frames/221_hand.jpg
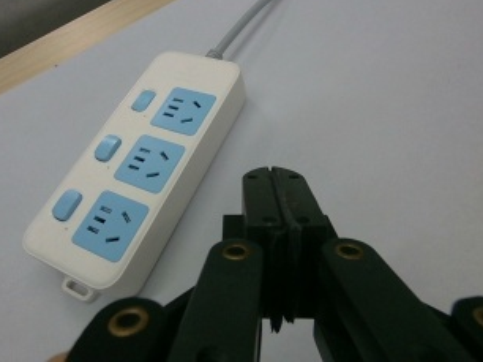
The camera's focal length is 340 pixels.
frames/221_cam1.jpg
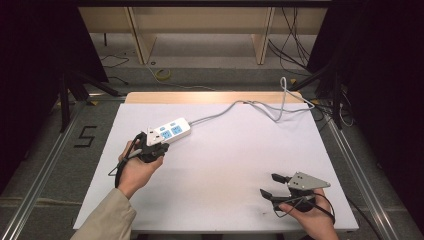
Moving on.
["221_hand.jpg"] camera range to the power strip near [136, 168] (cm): 20.6
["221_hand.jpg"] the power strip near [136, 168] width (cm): 7.4
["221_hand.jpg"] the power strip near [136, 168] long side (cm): 17.5
